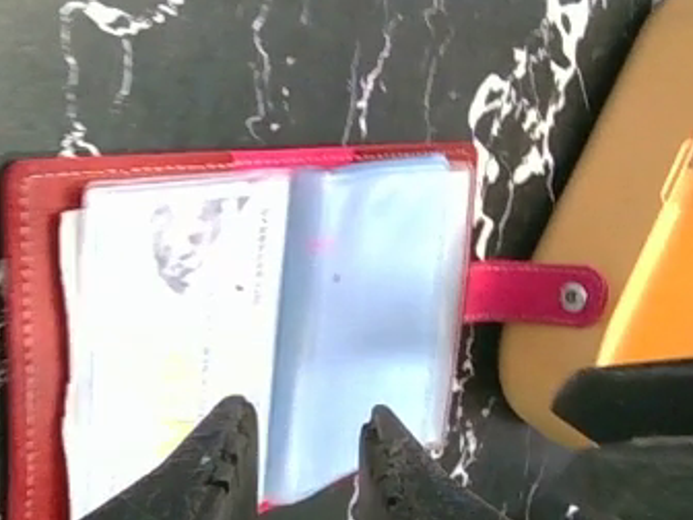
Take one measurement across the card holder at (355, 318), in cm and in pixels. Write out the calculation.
True size ≈ 9.9 cm
Opposite edges: (294, 149), (310, 491)
Apparent size = √((310 - 294)² + (491 - 149)²) = 342 px
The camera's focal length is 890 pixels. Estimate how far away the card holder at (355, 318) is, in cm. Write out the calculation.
Depth = focal length · true size / apparent size = 890 · 9.9 / 342 = 25.8 cm
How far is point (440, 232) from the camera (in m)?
0.27
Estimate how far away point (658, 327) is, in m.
0.38
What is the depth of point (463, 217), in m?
0.27
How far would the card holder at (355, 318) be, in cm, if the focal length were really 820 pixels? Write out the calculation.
Depth = focal length · true size / apparent size = 820 · 9.9 / 342 = 23.7 cm
